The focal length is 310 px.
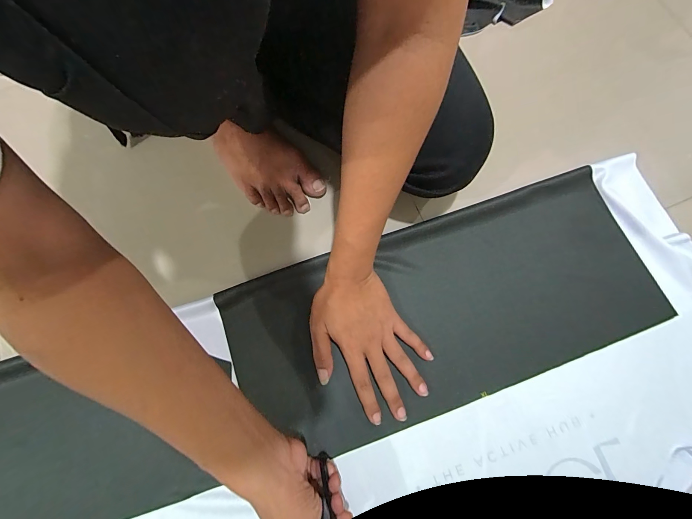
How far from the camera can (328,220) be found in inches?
18.01

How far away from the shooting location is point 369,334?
1.245 ft

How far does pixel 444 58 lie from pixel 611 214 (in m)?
0.39

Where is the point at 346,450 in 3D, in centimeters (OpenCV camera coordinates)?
(0.1, 22.9, 36.8)

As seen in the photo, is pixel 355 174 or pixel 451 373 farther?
pixel 451 373

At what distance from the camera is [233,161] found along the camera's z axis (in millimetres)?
442

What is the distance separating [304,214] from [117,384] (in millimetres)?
299

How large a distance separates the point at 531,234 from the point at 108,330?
1.692 feet

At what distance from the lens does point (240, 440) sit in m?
0.27

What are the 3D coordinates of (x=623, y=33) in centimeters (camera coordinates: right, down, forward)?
(60.9, -49.6, 66.8)

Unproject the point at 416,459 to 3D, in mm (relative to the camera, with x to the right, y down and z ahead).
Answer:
(85, 241, 368)

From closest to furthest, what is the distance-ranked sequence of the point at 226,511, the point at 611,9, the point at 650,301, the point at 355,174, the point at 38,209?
the point at 38,209, the point at 355,174, the point at 226,511, the point at 650,301, the point at 611,9

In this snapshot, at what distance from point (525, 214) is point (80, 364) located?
54.2 centimetres

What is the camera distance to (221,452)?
0.26 metres

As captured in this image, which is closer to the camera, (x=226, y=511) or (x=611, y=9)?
(x=226, y=511)

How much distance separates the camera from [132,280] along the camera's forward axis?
0.27 m

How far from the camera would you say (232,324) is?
0.41 m

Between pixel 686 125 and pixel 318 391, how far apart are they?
796 mm

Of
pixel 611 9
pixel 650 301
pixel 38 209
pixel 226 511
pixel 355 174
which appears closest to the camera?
pixel 38 209

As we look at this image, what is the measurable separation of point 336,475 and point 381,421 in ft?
0.26

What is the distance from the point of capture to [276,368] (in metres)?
0.40

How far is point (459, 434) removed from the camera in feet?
1.23
